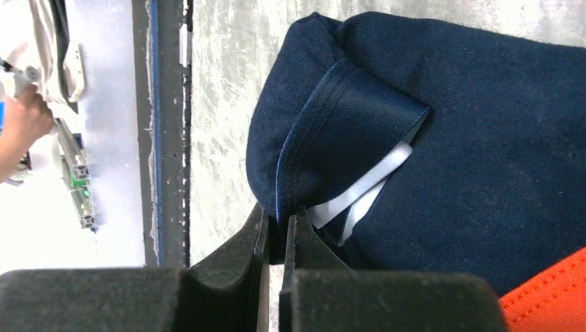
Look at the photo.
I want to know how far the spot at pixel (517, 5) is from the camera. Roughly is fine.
Around 9 centimetres.
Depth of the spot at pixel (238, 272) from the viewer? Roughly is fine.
Around 7 centimetres.
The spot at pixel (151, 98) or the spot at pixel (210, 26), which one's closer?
The spot at pixel (210, 26).
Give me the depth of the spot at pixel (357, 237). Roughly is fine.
Around 12 centimetres.
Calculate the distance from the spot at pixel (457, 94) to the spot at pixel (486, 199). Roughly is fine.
Around 3 centimetres.
